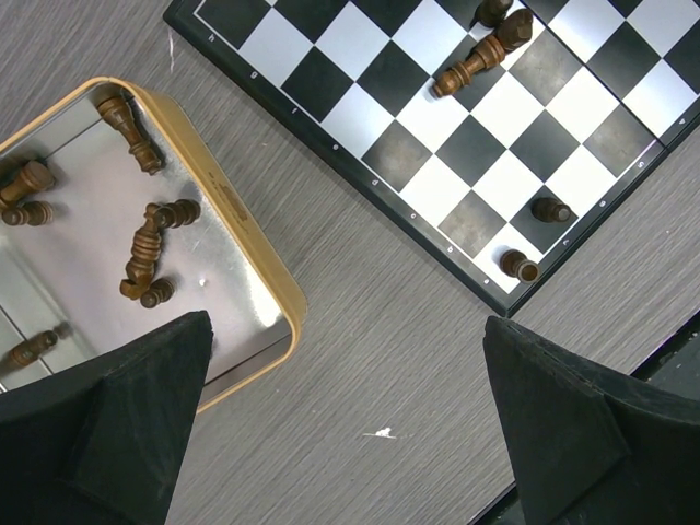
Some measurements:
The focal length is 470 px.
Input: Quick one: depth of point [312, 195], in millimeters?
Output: 310 mm.
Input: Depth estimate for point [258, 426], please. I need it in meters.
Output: Looks like 0.345 m.
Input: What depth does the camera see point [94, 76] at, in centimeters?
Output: Maybe 29.8 cm.
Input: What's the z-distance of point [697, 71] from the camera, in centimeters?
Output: It's roughly 27.4 cm from the lens.
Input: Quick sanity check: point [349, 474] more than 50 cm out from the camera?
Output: no
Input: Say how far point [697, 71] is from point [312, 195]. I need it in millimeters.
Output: approx 242 mm
